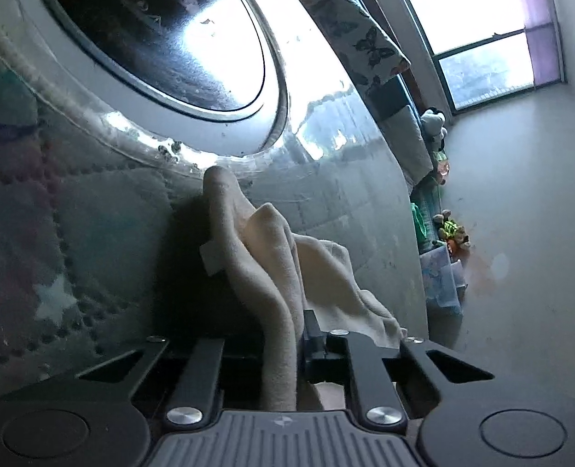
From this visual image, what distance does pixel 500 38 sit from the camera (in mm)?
2232

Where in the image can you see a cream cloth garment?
(269,275)

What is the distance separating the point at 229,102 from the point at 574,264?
8.135 ft

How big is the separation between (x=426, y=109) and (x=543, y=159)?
1100 mm

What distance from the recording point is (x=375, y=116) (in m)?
2.094

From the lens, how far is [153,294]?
122mm

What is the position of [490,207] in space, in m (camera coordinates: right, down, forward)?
(1.566, -0.203, 2.295)

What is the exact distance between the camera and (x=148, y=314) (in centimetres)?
11.7

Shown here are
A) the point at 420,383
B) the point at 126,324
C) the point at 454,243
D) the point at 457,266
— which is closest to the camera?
the point at 420,383

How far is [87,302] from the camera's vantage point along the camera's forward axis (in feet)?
0.314

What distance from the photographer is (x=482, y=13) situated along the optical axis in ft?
6.874

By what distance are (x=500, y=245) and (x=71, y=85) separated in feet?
8.427

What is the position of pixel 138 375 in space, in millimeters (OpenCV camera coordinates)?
(-36, 34, 72)

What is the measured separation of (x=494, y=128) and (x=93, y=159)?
3.325m

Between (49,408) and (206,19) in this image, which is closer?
(49,408)

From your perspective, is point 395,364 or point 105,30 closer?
point 395,364

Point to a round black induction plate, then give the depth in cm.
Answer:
[154, 17], 16.4 cm

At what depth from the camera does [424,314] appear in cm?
56.2

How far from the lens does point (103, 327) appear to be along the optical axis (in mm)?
99
